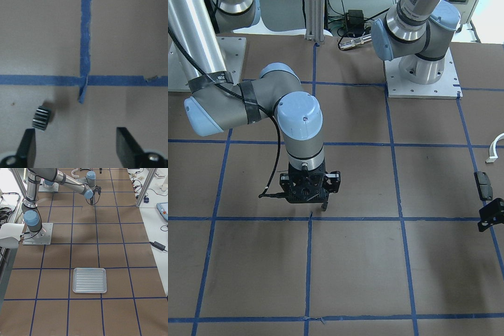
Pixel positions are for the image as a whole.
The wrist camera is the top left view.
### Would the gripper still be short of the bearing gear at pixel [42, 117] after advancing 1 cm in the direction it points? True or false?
true

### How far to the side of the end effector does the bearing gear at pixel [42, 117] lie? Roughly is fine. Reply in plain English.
To line the gripper up with the bearing gear at pixel [42, 117], it needs to move 3 cm left.

